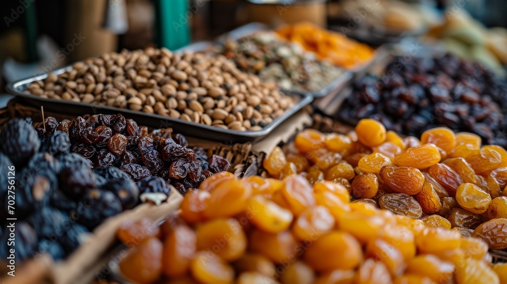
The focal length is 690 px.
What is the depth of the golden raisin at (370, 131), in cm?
57.3
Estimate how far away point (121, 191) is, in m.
0.435
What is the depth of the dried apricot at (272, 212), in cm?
40.5
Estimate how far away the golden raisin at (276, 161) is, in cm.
56.8
